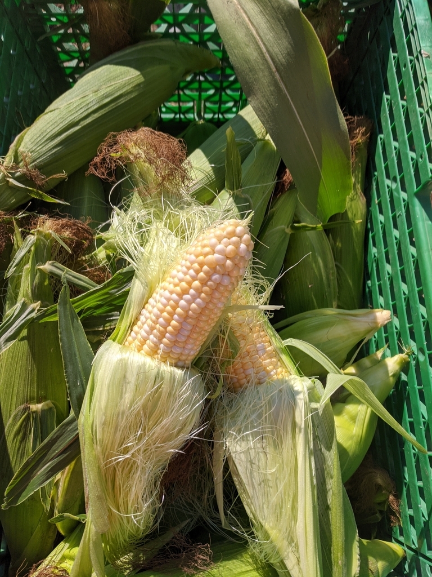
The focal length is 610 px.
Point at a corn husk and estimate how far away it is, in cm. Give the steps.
Pixel: (353, 231)
Edges: (346, 309), (361, 120)
Span in the image = sqrt((361 - 346)^2 + (309 - 120)^2) = 190 px
Actual span ≈ 16.1 cm
Distance = focal length * actual span / span in the image = 610 * 16.1 / 190 = 51.7 cm
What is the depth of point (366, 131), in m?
0.508
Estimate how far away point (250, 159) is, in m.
0.477
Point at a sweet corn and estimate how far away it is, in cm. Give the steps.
Pixel: (153, 386)
Edges: (84, 574), (222, 222)
Span in the image = sqrt((222 - 84)^2 + (574 - 222)^2) = 378 px
Actual span ≈ 21.9 cm
Distance = focal length * actual span / span in the image = 610 * 21.9 / 378 = 35.3 cm
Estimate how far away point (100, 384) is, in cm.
35.1
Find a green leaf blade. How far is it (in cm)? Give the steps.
Pixel: (73, 351)
Edges: (65, 284), (77, 417)
Span in the image = sqrt((77 - 65)^2 + (417 - 284)^2) = 134 px
Actual span ≈ 8.1 cm
Distance = focal length * actual span / span in the image = 610 * 8.1 / 134 = 36.9 cm
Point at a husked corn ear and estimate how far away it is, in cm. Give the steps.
Pixel: (193, 294)
Edges: (149, 356), (243, 222)
Span in the image = sqrt((243 - 149)^2 + (356 - 222)^2) = 164 px
Actual span ≈ 9.1 cm
Distance = focal length * actual span / span in the image = 610 * 9.1 / 164 = 33.8 cm
